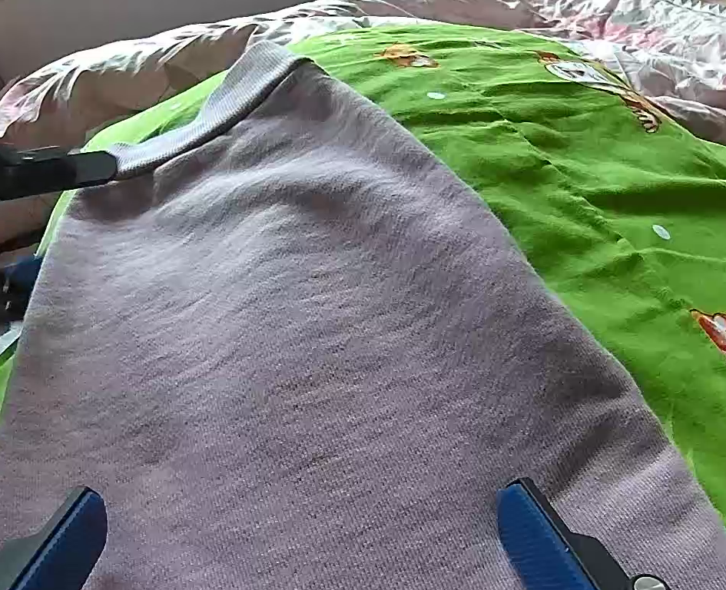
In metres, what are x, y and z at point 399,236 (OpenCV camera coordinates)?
(0.012, -0.019, 0.154)

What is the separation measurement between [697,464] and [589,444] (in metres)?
0.048

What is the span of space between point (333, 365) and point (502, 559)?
0.071 meters

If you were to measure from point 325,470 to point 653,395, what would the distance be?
10.9 cm

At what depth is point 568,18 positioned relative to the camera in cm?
96.1

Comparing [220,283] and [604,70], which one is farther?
[604,70]

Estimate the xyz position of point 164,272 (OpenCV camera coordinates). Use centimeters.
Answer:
(-7.6, -1.0, 17.2)

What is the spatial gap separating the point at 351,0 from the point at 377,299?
98.3 cm

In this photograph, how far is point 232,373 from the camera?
0.136 m

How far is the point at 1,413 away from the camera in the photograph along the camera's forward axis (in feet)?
0.404

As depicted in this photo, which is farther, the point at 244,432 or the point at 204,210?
the point at 204,210

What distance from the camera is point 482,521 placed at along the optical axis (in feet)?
0.336

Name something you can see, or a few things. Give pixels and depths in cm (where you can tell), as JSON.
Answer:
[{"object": "pink quilt", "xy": [644, 19]}, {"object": "green blanket", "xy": [644, 219], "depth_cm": 19.9}]

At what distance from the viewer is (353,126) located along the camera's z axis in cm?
19.1

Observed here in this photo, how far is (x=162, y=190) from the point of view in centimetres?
20.8

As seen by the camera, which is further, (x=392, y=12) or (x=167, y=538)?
(x=392, y=12)

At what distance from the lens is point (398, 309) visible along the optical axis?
0.142 metres

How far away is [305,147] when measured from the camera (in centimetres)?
19.6
